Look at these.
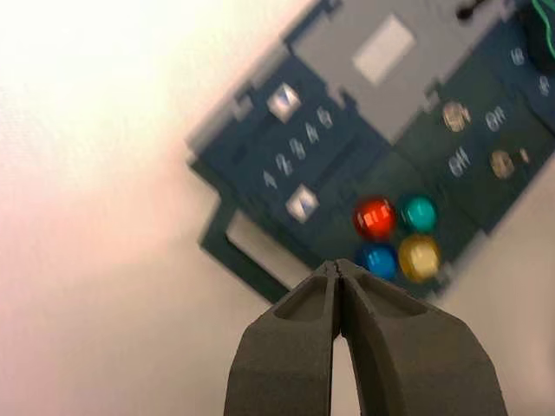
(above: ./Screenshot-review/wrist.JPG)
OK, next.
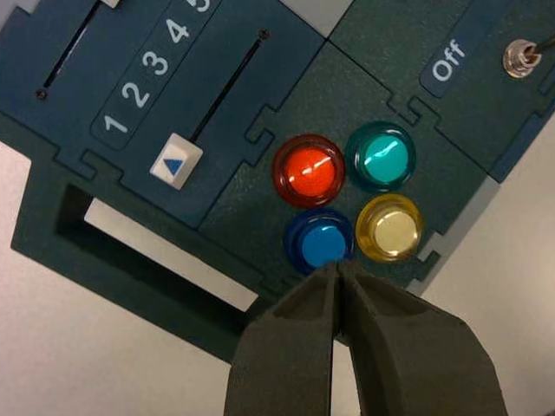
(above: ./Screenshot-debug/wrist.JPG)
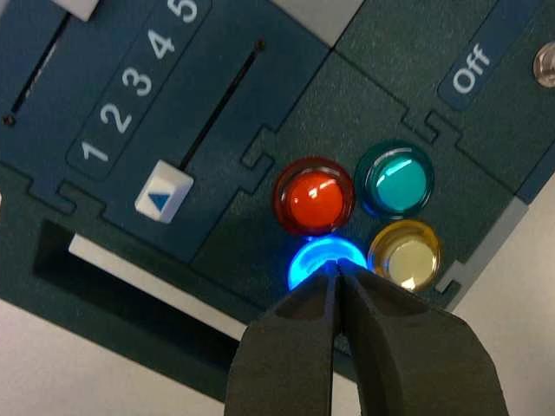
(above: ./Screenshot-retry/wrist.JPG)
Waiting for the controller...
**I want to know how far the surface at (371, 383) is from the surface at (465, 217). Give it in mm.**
88 millimeters

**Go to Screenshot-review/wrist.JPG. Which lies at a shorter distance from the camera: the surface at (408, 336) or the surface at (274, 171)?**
the surface at (408, 336)

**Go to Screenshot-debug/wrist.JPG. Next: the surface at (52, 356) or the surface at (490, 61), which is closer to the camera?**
the surface at (490, 61)

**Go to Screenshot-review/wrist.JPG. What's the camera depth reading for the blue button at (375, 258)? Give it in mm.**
265 millimeters

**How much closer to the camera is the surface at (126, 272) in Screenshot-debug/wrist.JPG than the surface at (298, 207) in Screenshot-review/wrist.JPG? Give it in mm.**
97 millimeters

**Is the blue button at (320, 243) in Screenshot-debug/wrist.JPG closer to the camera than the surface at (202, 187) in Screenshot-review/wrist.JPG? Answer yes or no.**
yes

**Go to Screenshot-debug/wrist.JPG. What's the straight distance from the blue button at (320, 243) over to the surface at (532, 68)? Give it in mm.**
128 millimeters

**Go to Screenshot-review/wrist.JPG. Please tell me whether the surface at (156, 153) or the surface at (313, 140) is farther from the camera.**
the surface at (156, 153)

